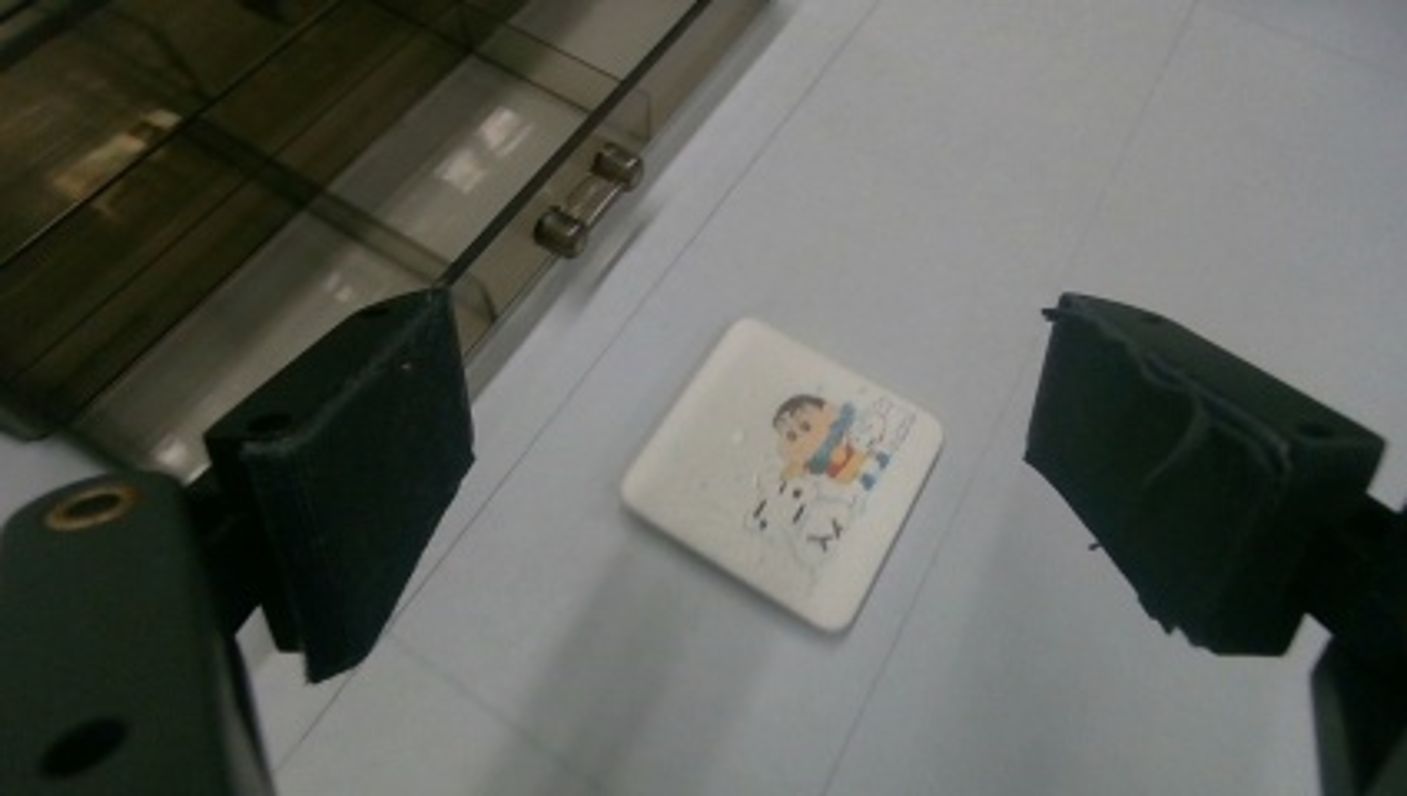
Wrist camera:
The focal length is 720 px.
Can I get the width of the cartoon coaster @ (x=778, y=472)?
57 mm.
